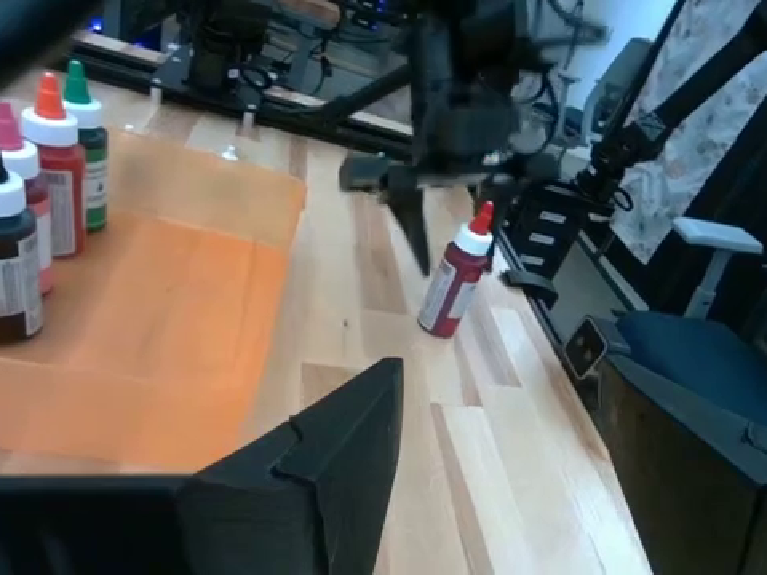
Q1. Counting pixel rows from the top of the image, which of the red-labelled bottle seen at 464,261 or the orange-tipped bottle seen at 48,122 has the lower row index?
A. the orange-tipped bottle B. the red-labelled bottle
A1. A

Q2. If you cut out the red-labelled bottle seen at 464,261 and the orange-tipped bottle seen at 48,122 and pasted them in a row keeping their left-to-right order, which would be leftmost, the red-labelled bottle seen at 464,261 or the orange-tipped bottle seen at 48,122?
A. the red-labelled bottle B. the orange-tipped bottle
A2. B

